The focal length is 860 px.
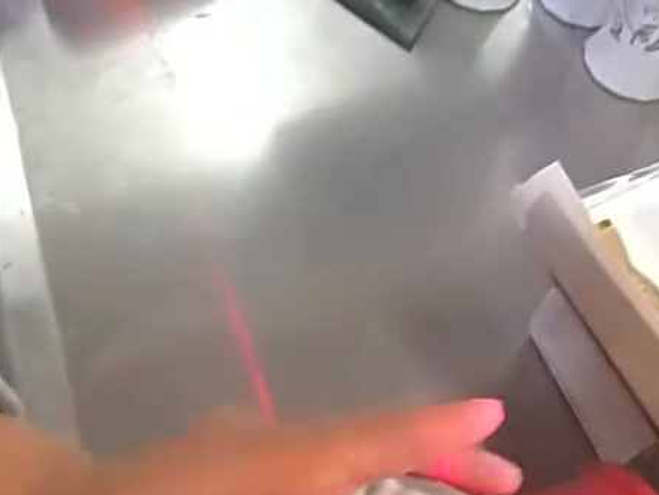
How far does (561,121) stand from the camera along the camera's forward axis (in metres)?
0.59

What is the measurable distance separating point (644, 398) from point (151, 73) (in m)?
0.32

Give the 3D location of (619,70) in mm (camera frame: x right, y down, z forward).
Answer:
(173, -105, 509)

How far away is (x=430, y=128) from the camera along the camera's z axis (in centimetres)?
60.7

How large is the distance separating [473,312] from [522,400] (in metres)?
0.26

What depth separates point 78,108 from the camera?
46.7 cm

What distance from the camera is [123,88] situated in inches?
18.77

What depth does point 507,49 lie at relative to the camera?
0.57 m

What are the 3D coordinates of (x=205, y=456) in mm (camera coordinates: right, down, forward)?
(-35, 59, 243)

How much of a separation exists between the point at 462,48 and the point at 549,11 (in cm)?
6.0

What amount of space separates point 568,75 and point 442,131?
9.5 cm

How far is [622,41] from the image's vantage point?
1.627ft

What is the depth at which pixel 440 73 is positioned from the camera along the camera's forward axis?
0.58m

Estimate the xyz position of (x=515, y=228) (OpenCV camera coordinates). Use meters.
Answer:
(0.138, -0.014, 0.635)

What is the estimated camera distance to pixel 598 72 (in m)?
0.52

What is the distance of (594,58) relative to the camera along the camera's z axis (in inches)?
20.61
